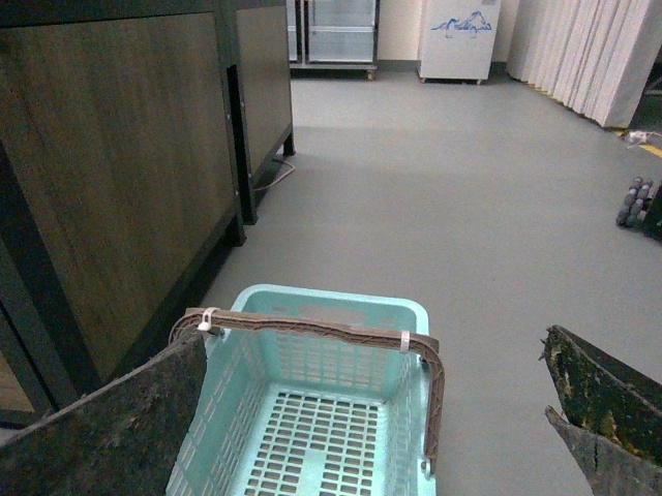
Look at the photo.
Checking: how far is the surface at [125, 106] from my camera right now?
It's about 22.4 inches away.

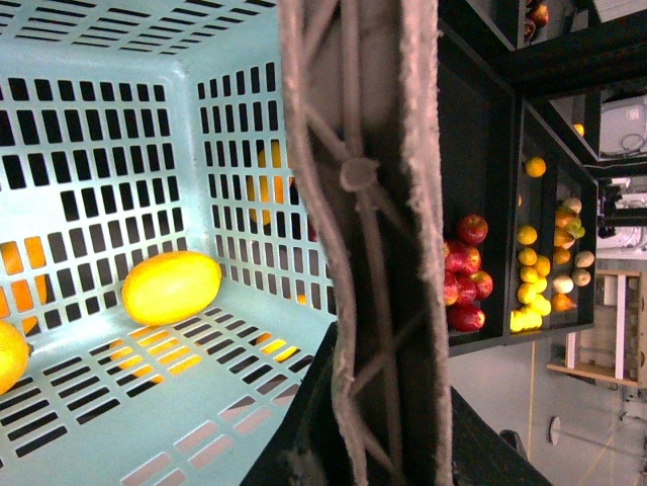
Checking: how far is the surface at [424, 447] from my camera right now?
It's about 2.1 inches away.

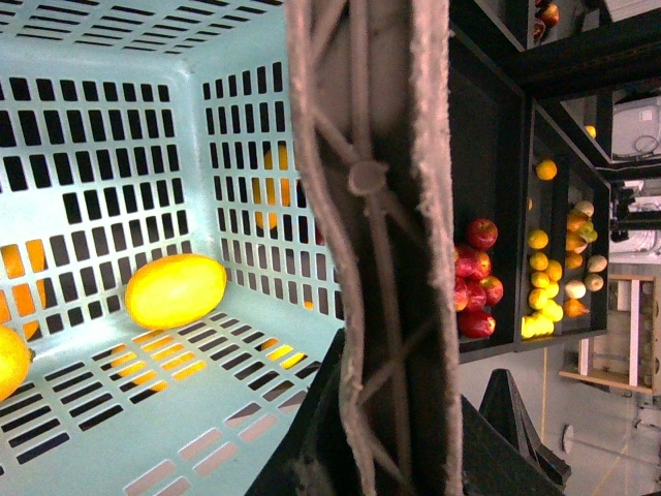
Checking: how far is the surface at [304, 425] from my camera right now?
It's about 2.5 inches away.

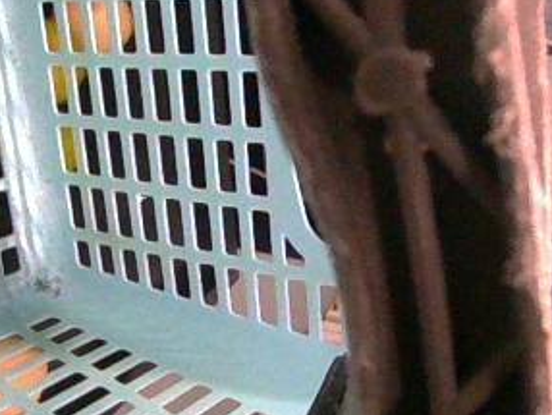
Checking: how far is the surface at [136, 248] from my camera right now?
It's about 13.6 inches away.

